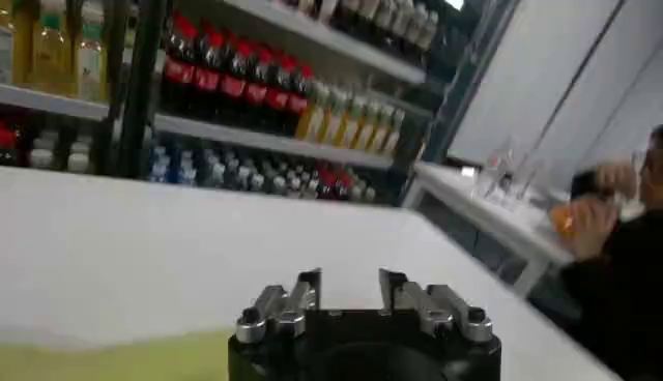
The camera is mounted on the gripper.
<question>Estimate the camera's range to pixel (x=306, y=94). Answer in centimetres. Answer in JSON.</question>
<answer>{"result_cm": 109.8}</answer>
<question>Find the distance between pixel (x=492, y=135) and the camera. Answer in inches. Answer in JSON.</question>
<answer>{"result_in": 106.7}</answer>
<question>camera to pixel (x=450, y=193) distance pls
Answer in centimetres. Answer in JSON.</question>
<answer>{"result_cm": 116.8}</answer>
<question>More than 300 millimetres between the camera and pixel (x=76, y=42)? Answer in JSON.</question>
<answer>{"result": true}</answer>
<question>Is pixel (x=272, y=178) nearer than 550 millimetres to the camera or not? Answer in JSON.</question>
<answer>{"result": false}</answer>
